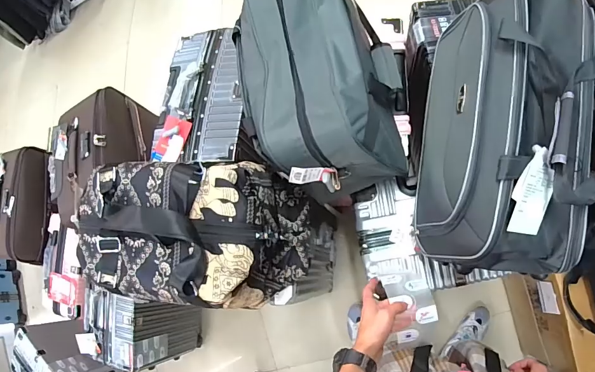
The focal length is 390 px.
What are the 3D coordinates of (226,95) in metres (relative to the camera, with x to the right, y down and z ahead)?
(-0.196, -0.235, 1.004)

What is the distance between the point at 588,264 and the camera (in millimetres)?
719

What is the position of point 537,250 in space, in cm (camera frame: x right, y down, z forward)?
(36.2, 9.5, 50.8)

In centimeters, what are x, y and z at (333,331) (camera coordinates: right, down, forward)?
(11.9, 54.7, 140.7)

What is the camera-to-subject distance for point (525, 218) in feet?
1.620

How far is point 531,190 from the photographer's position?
48.5 centimetres

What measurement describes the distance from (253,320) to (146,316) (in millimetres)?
519

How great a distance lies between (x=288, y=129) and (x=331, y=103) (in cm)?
7.9

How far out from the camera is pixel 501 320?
1.292 m

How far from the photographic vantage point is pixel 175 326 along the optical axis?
4.096ft

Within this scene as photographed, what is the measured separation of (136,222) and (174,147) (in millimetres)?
399

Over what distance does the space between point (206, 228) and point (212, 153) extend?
1.260ft

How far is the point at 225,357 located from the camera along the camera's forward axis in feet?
4.824

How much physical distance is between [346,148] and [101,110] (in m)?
0.841

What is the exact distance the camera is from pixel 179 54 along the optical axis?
1072 mm

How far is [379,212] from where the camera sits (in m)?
0.850

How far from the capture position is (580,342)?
29.15 inches
